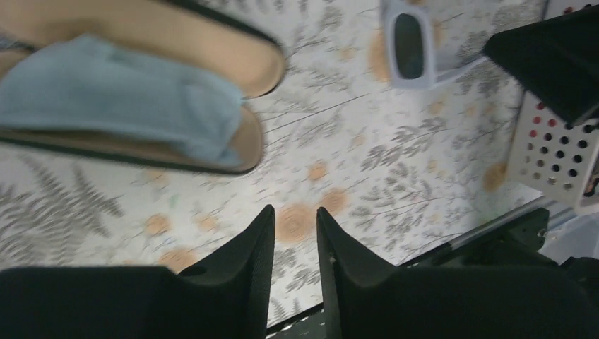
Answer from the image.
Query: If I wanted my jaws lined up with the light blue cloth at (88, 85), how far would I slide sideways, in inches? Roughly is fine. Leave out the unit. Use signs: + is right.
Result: -5
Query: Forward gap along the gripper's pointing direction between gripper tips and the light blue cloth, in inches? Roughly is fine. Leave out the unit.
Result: 3
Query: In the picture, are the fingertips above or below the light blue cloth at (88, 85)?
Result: below
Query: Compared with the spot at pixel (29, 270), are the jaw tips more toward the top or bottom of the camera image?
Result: top
